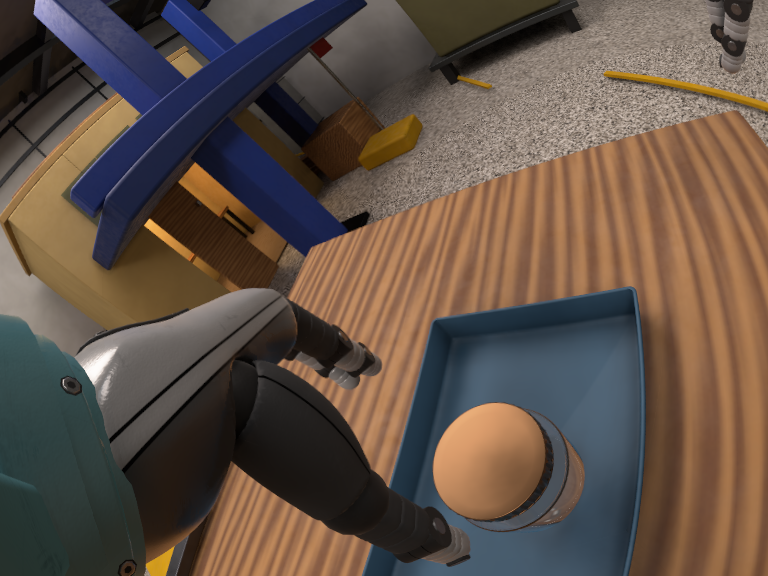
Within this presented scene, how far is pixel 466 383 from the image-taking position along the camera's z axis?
403mm

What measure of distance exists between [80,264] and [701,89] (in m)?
4.25

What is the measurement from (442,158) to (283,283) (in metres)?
1.74

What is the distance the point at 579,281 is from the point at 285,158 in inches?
153.29

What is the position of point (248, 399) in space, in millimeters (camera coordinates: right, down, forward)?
(-31, 26, 76)

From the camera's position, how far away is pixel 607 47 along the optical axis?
2.08 m

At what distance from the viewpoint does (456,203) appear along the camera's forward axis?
0.63m

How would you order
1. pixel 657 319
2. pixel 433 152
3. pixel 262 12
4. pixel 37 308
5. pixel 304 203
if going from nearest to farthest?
pixel 657 319 < pixel 304 203 < pixel 433 152 < pixel 37 308 < pixel 262 12

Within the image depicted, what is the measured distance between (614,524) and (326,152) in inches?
151.93

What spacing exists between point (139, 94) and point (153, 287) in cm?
150.1

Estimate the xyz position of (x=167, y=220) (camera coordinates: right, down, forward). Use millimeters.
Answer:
(-1841, -574, 2631)

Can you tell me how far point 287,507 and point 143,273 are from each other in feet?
8.88

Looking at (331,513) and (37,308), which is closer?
(331,513)

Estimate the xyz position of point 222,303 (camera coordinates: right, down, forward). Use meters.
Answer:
(-0.048, 0.005, 0.100)

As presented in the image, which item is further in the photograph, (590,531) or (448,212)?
(448,212)

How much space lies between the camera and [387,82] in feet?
17.51

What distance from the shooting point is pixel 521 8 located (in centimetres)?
262.0

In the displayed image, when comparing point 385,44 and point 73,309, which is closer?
point 73,309

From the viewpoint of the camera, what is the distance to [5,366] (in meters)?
0.03

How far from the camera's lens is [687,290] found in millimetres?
279

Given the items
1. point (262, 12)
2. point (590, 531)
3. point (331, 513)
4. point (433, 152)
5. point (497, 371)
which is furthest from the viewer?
point (262, 12)

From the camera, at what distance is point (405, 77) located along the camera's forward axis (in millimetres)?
5145

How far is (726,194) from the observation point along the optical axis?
28.4 centimetres
